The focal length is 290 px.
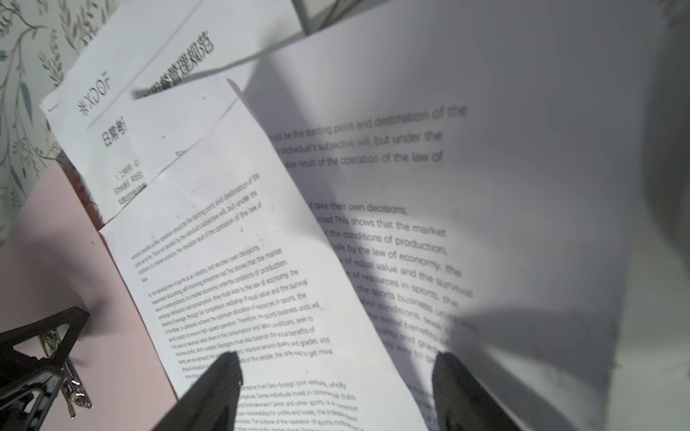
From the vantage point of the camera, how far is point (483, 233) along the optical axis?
9.9cm

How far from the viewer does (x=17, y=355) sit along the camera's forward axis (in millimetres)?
247

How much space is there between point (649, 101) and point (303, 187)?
108 mm

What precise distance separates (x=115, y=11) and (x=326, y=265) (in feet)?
0.550

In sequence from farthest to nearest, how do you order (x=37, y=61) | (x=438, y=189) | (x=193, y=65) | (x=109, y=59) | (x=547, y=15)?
1. (x=37, y=61)
2. (x=109, y=59)
3. (x=193, y=65)
4. (x=438, y=189)
5. (x=547, y=15)

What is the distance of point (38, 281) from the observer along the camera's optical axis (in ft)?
1.024

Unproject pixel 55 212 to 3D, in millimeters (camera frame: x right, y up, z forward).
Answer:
(-249, 3, 245)

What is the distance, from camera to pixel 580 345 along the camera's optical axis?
0.096 meters

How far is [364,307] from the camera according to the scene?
129mm

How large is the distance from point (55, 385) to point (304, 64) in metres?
0.272

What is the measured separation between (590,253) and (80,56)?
263 mm

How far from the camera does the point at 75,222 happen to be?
0.233 metres

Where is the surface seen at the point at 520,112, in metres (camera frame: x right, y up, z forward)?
(0.051, 0.028, 0.085)

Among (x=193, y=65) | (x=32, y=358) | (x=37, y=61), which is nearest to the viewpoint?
(x=193, y=65)

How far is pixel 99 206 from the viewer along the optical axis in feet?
0.681

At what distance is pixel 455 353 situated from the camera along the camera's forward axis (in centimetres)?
11.6

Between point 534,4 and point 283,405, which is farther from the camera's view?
point 283,405

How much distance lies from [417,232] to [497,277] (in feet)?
0.096

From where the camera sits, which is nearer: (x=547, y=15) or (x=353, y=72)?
(x=547, y=15)

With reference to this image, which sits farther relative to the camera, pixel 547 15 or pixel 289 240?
pixel 289 240

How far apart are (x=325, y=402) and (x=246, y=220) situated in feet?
0.320

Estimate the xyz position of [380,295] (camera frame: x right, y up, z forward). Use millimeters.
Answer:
(14, -31, 124)

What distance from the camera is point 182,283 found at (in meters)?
0.185
